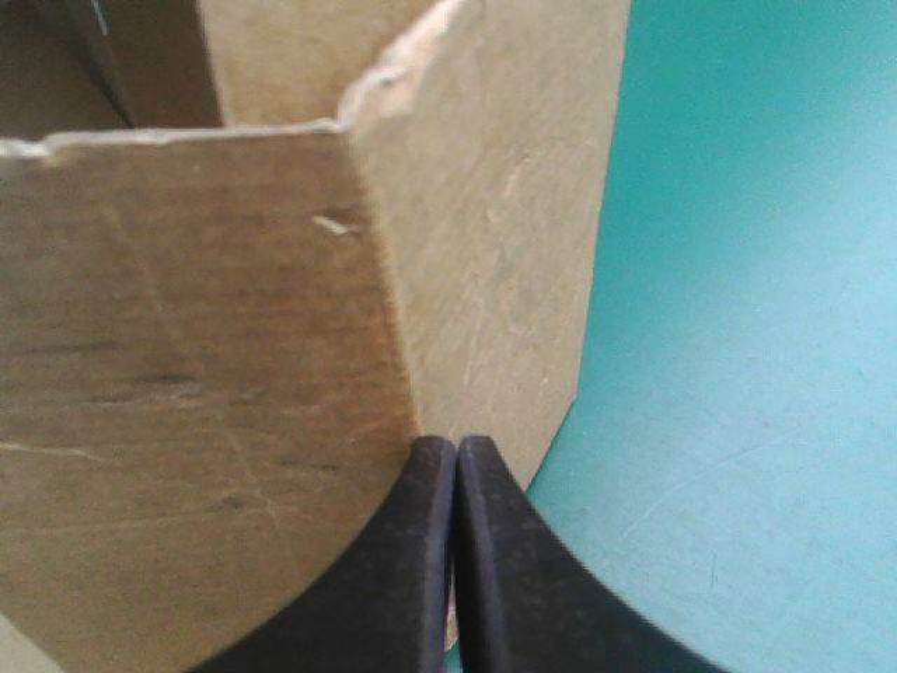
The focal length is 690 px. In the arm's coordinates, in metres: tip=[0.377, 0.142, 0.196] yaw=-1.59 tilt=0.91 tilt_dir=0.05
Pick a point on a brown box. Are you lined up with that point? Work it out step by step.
Brown box: pixel (244, 309)
Going straight down, the gripper lands at: (479, 600)
Error right in the image ≈ -0.025 m
Error up in the image ≈ 0.012 m
Image right, in the arm's axes = (cos(yaw), sin(yaw)) = (cos(-1.59), sin(-1.59)) = (-0.019, -1.000)
Image up, in the arm's axes = (-sin(yaw), cos(yaw)) = (1.000, -0.019)
Move = error right * image right + error up * image up = -0.025 * (-0.019, -1.000) + 0.012 * (1.000, -0.019) = (0.012, 0.025) m
Goal = tip + move = (0.377, 0.142) + (0.012, 0.025) = (0.389, 0.167) m
Length of the move = sqrt(0.012^2 + 0.025^2) = 0.028 m
Lined up (within 0.02 m)? 0.028 >= 0.02, so no
